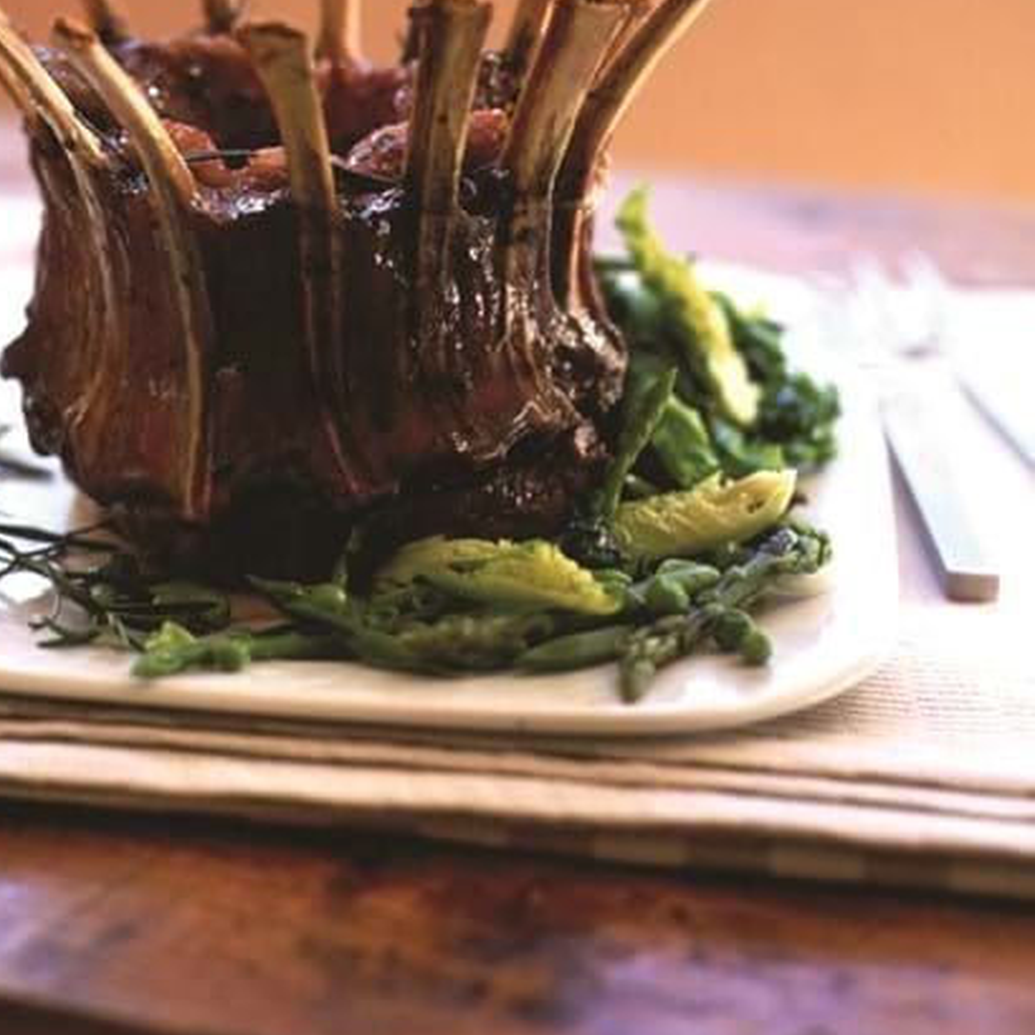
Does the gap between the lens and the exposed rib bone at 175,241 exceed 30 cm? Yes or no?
Yes.

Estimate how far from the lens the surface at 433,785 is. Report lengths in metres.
I'd estimate 0.70 m.

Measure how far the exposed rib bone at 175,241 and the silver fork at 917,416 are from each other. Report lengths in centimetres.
It comes to 28 cm.

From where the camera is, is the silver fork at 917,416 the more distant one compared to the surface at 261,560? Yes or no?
Yes.

